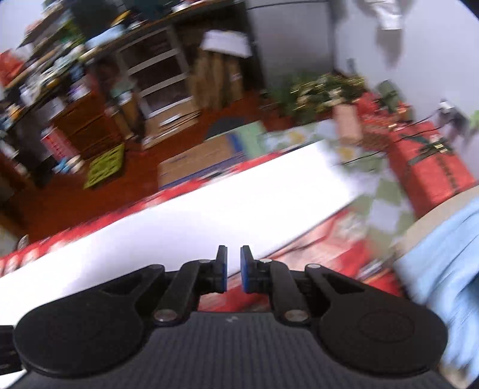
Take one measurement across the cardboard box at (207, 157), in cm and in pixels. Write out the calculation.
Real size ≈ 46.5 cm
Opposite edges: (158, 174), (241, 146)
Size in pixels = √((241 − 158)² + (174 − 146)²) = 88 px
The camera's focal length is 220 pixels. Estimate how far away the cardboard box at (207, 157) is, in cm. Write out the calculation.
Distance from the camera = focal length × real size / size in pixels = 220 × 46.5 / 88 = 116.2 cm
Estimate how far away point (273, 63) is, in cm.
116.3
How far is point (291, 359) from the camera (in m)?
0.04
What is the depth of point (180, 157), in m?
1.18
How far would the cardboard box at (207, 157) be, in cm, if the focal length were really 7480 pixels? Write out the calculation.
Distance from the camera = focal length × real size / size in pixels = 7480 × 46.5 / 88 = 3952.5 cm
